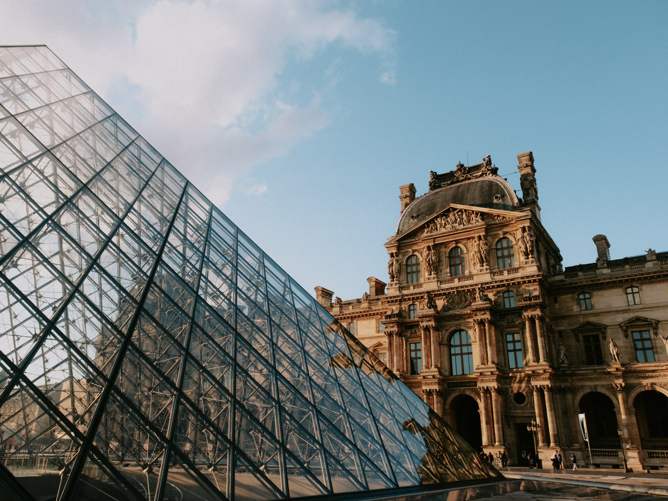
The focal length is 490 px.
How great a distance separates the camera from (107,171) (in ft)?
41.6

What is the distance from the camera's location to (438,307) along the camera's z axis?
36129 millimetres

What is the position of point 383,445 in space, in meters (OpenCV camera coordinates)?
(1.00, 4.00, 10.13)

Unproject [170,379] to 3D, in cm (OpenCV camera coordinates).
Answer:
(-242, 190, 724)

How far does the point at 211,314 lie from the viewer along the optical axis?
1008 cm

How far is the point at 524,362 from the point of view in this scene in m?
31.9

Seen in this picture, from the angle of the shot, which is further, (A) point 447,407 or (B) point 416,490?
(A) point 447,407

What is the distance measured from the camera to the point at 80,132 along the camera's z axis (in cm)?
1421

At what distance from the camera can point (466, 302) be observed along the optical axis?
35071 mm

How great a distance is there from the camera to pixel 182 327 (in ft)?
29.0

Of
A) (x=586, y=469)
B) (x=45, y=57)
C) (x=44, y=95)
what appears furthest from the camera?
(x=586, y=469)

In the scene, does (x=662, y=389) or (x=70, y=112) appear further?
(x=662, y=389)

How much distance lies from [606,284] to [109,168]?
3141 cm

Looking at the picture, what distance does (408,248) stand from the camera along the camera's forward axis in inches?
1527

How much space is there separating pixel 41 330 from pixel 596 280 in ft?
111

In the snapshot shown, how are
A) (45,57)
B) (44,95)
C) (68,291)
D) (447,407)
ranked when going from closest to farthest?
1. (68,291)
2. (44,95)
3. (45,57)
4. (447,407)

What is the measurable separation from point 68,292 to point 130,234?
3.31 m

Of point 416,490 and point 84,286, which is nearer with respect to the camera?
point 84,286

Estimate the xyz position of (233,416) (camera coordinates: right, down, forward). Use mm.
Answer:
(-1569, 2580, 7653)

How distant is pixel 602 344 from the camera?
1266 inches

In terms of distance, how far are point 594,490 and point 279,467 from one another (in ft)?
33.9

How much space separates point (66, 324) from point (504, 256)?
107ft

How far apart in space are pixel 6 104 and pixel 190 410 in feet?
35.8
